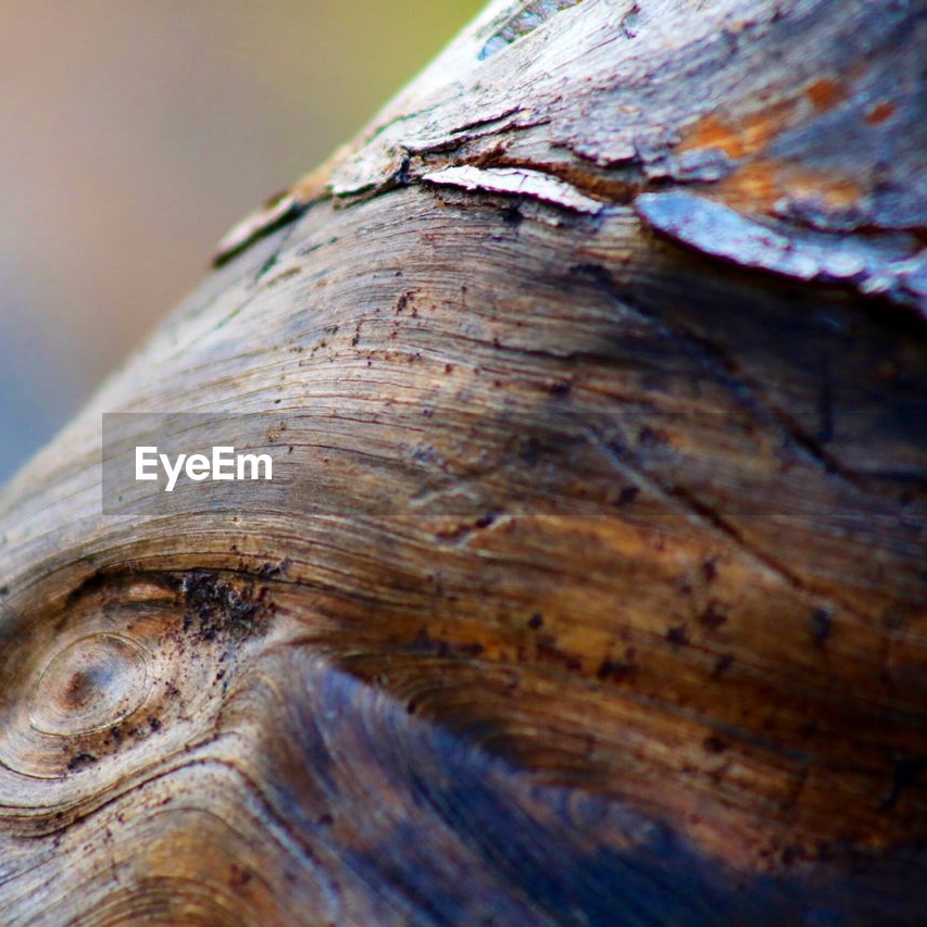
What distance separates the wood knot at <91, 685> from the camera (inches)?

That's 6.2 inches.

